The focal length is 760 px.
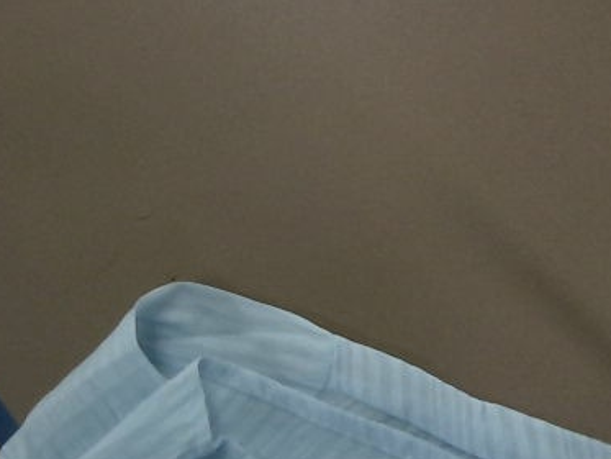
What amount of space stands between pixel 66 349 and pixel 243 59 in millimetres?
107

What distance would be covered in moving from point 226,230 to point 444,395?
0.080 meters

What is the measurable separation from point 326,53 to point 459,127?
0.046m

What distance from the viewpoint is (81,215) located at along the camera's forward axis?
0.777 feet

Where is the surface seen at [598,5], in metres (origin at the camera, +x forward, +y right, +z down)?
(0.216, 0.083, -0.063)

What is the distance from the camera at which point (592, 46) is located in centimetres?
21.6

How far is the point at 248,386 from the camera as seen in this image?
227 millimetres

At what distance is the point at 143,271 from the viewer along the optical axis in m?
0.235

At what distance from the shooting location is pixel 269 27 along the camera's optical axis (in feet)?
0.761

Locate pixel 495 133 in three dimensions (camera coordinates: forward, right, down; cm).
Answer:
(22.0, 5.5, -2.8)

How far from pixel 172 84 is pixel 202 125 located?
1.6 cm

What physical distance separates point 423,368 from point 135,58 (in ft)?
0.423

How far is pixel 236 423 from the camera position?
228 millimetres

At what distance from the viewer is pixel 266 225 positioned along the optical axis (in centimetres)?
23.0

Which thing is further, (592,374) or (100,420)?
(100,420)

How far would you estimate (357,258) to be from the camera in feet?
0.736

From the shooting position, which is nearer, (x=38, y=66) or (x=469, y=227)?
(x=469, y=227)

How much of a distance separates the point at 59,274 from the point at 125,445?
0.057 m

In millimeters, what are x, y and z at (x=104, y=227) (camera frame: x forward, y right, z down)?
(236, -64, -1)

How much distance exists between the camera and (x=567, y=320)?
0.214 metres
